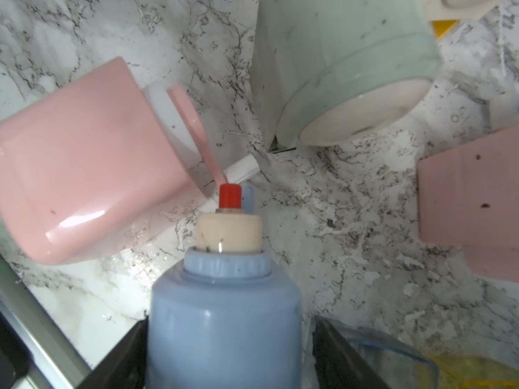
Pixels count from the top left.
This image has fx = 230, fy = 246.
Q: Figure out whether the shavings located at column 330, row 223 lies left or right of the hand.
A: Right, judging by the image.
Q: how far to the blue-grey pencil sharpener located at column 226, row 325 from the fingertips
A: 3.7 centimeters in a straight line.
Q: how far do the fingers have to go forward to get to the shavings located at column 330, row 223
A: 7.1 centimeters more.
